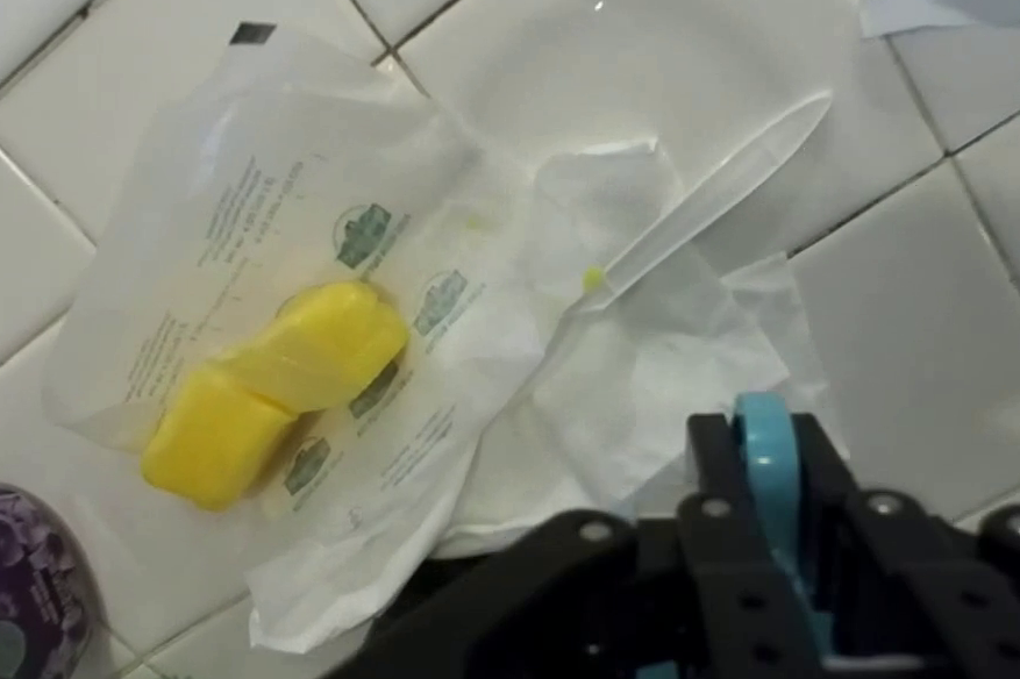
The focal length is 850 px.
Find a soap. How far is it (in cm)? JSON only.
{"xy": [223, 427], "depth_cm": 25.0}
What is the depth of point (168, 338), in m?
0.248
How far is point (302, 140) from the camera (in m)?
0.230
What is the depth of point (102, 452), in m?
0.293
